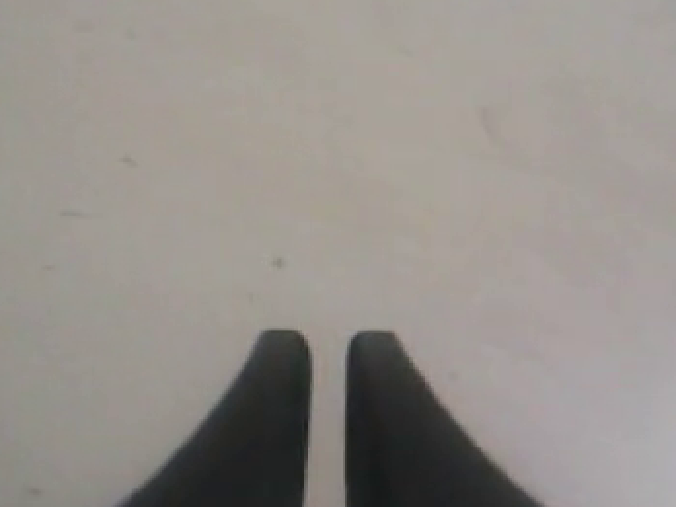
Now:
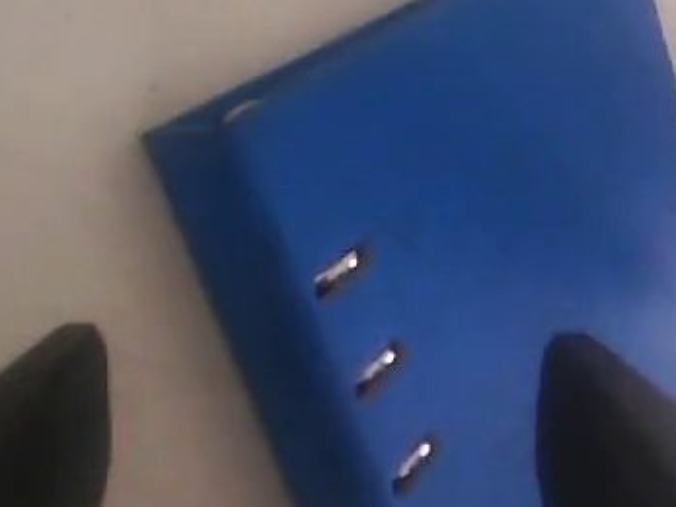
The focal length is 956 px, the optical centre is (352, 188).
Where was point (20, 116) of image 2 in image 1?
out of view
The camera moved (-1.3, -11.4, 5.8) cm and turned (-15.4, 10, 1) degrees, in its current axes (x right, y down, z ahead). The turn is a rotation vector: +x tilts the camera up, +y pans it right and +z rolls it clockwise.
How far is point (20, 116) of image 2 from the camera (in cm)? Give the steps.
Same point in image 1: out of view, so can't triangulate
Depth ≈ 14.3 cm
